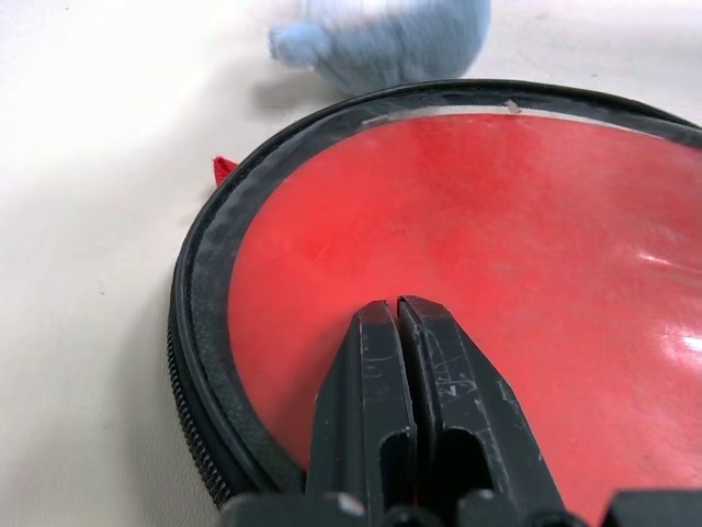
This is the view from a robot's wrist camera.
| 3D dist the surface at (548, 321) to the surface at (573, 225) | 37 mm. |
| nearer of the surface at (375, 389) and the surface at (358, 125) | The surface at (375, 389). |
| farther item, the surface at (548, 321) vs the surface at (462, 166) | The surface at (462, 166). |
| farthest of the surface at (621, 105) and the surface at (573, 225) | The surface at (621, 105). |
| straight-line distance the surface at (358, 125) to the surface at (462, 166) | 41 mm. |
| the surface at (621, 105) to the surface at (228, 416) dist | 183 mm. |
